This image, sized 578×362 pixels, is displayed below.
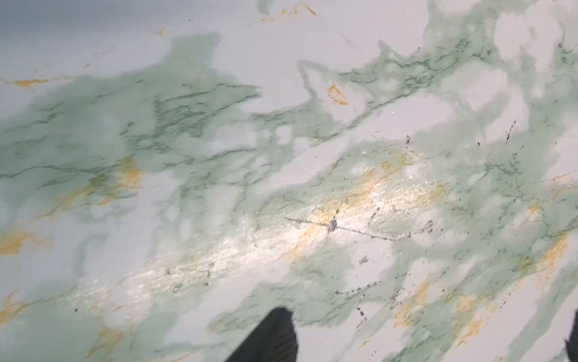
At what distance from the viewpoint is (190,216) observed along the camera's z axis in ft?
0.639

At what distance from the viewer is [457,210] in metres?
0.239

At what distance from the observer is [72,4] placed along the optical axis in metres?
0.157

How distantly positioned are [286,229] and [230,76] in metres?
0.072

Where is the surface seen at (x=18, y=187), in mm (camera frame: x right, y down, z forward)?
(-84, -1, 175)

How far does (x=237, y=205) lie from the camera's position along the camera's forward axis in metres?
0.199

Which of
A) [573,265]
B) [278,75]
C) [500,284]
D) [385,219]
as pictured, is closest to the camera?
[278,75]

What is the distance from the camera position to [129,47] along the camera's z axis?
16.6 cm

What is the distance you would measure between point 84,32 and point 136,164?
4.7 centimetres

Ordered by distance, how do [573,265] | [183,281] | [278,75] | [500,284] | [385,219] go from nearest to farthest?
1. [278,75]
2. [183,281]
3. [385,219]
4. [500,284]
5. [573,265]

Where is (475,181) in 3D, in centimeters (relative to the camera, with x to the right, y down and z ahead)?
(11.2, 0.3, 23.6)

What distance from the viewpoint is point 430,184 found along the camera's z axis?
0.744ft

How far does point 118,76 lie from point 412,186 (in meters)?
0.141

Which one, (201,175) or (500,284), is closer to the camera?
(201,175)

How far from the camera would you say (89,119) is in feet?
0.564

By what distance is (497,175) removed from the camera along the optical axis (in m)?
0.241

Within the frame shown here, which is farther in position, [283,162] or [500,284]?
[500,284]

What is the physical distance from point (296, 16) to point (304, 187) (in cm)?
7.4

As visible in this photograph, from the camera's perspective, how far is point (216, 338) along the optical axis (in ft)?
0.717

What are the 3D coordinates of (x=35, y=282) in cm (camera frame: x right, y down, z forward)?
(-8.2, 2.9, 18.8)

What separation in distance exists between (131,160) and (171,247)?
38mm

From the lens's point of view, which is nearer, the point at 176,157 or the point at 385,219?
the point at 176,157

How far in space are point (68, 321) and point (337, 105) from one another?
12.5 centimetres
